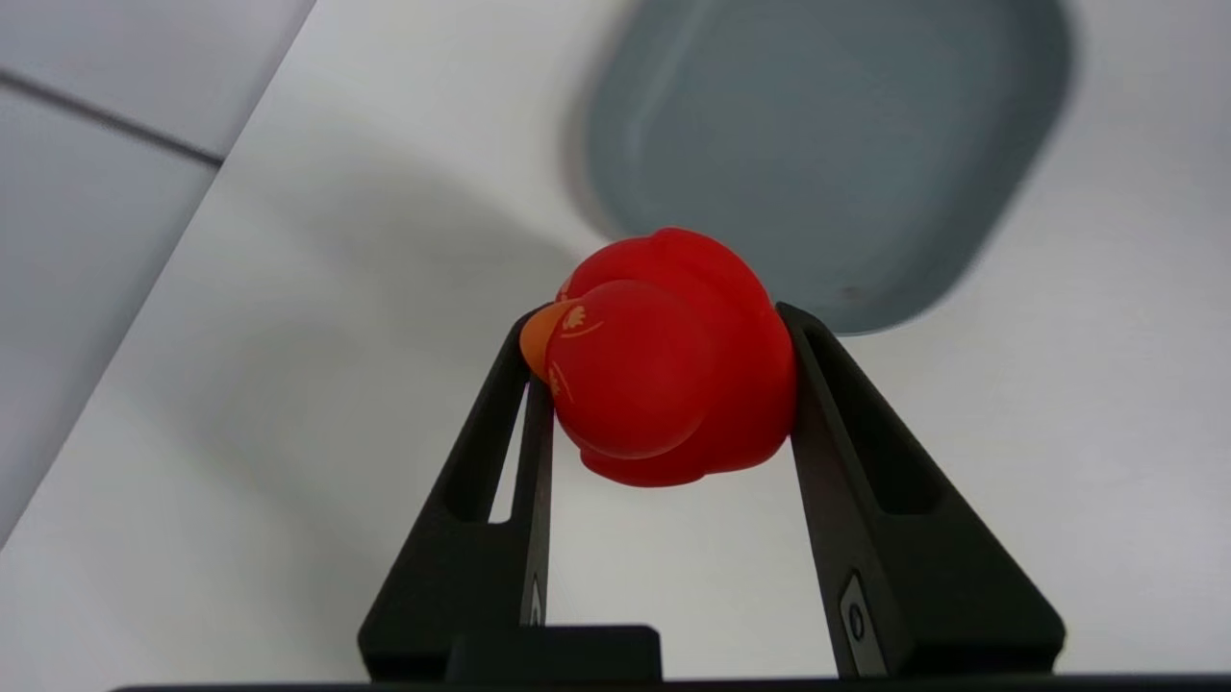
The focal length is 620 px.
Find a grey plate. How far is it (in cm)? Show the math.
Location: (818, 128)
Edge pixels: (588, 166), (1026, 166)
Size in pixels = 1026 - 588 = 438 px
Physical size ≈ 15.1 cm
Depth = focal length * physical size / size in pixels = 620 * 15.1 / 438 = 21.4 cm
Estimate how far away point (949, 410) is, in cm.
20.8
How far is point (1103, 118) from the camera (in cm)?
20.2
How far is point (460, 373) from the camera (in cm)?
24.8
